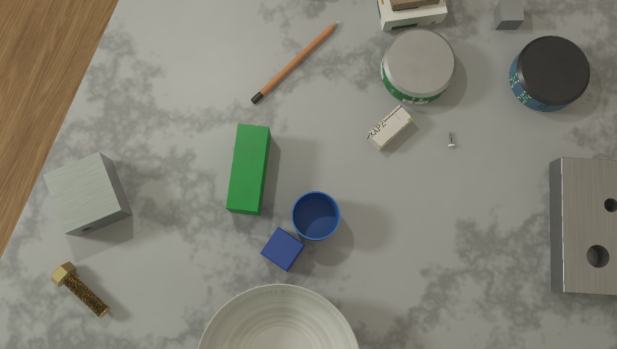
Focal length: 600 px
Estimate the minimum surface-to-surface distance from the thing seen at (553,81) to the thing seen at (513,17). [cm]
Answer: about 3 cm
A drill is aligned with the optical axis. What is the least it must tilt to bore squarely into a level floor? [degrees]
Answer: about 10 deg
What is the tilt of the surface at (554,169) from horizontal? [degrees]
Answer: about 90 deg
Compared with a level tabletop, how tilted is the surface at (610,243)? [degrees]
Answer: about 0 deg
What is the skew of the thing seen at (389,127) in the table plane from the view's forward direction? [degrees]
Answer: about 47 deg
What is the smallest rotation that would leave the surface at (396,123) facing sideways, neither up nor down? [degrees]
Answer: about 90 deg
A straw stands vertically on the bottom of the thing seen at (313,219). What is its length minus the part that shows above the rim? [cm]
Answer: about 4 cm
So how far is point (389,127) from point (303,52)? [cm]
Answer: about 14 cm
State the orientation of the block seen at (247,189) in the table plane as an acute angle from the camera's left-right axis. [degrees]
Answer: about 83 deg
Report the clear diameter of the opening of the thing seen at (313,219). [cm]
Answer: about 5 cm
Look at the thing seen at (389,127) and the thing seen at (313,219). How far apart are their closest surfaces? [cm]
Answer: about 8 cm
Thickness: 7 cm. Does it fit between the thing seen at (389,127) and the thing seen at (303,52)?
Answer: yes
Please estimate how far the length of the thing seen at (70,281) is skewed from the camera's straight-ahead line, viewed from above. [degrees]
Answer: about 50 deg
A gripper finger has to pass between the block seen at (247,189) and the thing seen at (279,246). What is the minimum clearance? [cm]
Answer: about 3 cm
